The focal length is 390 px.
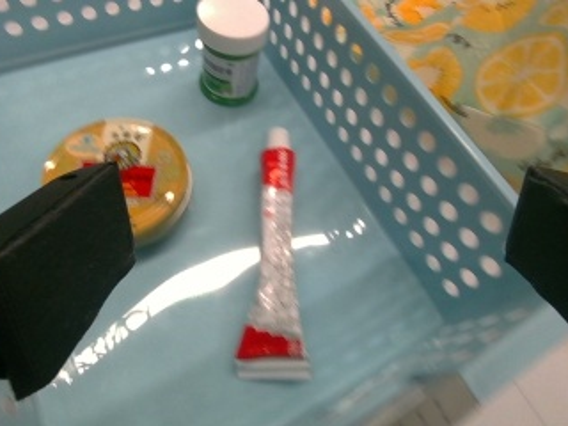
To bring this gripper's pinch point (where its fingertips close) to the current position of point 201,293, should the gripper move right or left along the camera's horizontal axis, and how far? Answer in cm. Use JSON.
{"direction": "left", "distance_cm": 4.9}

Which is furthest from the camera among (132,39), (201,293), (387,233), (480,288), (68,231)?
(132,39)

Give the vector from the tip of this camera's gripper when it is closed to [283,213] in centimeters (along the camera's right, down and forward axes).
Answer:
(-0.8, 0.5, 9.0)

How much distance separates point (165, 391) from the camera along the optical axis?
177mm

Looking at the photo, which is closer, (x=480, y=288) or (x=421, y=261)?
(x=480, y=288)

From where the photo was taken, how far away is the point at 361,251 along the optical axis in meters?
0.217

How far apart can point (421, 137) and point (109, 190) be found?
0.462 ft

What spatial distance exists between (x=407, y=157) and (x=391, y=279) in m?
0.068

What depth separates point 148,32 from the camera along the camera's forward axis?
0.905 ft

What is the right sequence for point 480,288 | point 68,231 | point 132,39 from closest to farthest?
point 68,231 → point 480,288 → point 132,39

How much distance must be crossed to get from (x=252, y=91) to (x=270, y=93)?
15 mm

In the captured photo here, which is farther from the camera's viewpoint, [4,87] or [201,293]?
[4,87]

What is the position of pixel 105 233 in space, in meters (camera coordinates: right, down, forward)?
(-0.035, 0.004, 0.076)

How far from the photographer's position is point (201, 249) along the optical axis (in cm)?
20.7

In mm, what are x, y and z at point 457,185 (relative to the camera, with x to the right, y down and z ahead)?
(75, -12, 166)

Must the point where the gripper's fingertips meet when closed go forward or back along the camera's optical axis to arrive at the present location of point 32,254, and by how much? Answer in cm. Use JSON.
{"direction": "back", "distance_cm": 4.8}

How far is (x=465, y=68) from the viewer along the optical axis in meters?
0.235

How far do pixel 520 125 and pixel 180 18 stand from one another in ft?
0.785

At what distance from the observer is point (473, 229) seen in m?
0.166

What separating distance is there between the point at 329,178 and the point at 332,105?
0.142 ft

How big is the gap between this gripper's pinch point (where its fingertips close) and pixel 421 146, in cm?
9.2

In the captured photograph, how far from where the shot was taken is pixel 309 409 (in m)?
0.178

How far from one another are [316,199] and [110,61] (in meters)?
0.168

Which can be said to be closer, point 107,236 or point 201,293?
point 107,236

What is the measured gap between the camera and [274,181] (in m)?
0.206

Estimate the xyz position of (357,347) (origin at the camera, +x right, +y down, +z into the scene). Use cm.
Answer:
(3.7, 6.7, 19.3)

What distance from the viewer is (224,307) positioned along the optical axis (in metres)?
0.195
